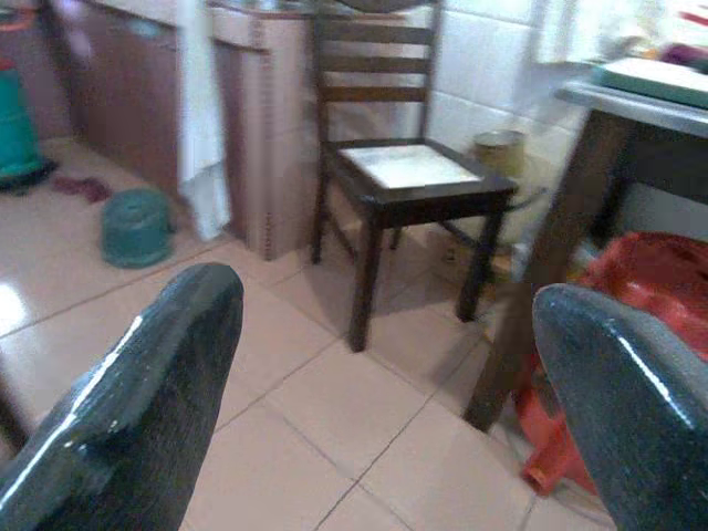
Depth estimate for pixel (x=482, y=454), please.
0.904 metres
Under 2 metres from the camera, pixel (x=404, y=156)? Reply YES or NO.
YES
